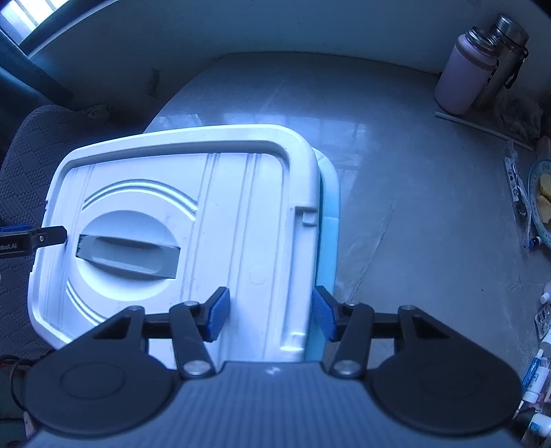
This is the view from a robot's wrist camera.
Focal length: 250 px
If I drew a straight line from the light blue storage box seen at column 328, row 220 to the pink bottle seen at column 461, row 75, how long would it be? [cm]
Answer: 37.6
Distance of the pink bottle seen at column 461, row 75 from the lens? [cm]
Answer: 27.4
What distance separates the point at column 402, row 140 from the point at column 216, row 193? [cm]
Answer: 32.9
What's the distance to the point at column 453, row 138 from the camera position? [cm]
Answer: 35.1
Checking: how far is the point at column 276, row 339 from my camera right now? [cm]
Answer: 16.0
